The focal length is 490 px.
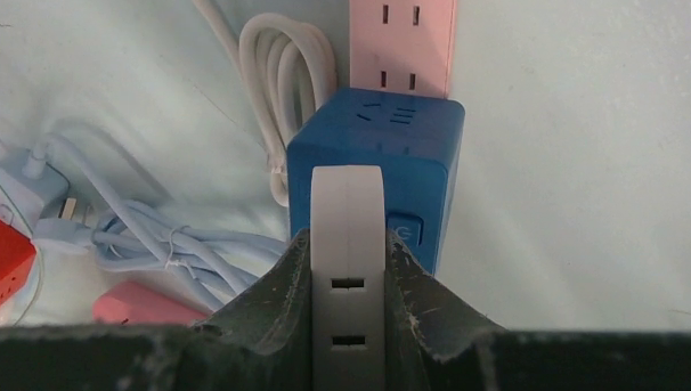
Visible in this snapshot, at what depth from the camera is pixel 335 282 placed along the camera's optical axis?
11.4cm

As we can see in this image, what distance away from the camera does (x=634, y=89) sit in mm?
213

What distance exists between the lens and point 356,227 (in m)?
0.115

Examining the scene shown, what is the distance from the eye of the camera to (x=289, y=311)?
0.087 m

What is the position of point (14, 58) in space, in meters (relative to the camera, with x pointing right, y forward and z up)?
(-0.206, 0.302, 0.085)

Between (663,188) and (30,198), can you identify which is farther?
(30,198)

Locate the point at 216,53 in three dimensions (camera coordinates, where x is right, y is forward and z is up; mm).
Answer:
(-69, 262, 76)

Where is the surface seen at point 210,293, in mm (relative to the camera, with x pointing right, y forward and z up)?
(-81, 297, -59)

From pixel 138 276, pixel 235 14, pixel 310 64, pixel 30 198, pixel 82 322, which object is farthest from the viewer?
pixel 82 322

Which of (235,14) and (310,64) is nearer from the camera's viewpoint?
(310,64)

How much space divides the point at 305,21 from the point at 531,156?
0.130 metres

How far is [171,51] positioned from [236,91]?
4.2cm

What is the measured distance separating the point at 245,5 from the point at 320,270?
177 mm

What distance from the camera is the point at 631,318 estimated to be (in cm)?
27.5

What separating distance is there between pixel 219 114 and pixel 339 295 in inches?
7.71

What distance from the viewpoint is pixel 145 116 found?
0.974ft

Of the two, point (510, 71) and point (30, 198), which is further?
point (30, 198)

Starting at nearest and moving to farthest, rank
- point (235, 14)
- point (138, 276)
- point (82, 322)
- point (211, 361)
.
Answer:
point (211, 361)
point (235, 14)
point (138, 276)
point (82, 322)

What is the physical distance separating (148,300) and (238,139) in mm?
160

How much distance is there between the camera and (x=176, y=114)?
290 millimetres

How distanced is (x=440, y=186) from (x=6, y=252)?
314mm

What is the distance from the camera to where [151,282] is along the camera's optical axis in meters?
0.376

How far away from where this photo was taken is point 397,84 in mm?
214
